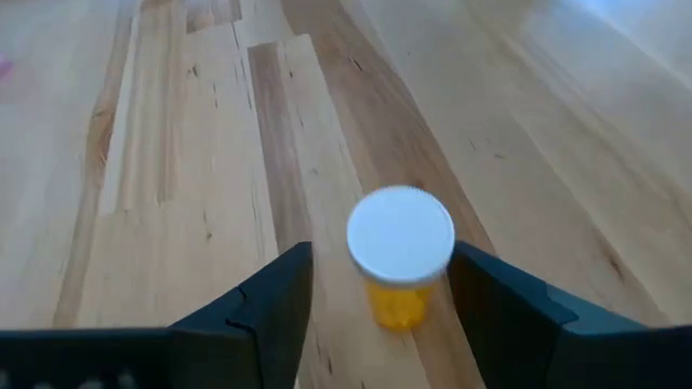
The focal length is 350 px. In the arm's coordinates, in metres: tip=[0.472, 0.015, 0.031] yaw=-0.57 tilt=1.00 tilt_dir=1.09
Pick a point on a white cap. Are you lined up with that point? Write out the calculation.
White cap: pixel (400, 231)
Where the gripper would land if lowered straight down: (387, 254)
Error right in the picture ≈ 0.004 m
Error up in the picture ≈ -0.007 m, ignoring height (the point only appears above the landing spot because of the viewpoint)
Picture right, in the arm's axes = (cos(yaw), sin(yaw)) = (cos(-0.57), sin(-0.57)) = (0.842, -0.540)
Picture up, in the arm's axes = (-sin(yaw), cos(yaw)) = (0.540, 0.842)
Move = error right * picture right + error up * picture up = 0.004 * (0.842, -0.540) + (-0.007) * (0.540, 0.842) = (0.000, -0.008) m
Target = tip + move = (0.472, 0.015) + (0.000, -0.008) = (0.472, 0.007) m
Length of the move = sqrt(0.000^2 + (-0.008)^2) = 0.008 m
Lined up (within 0.02 m)? 0.008 < 0.02, so yes
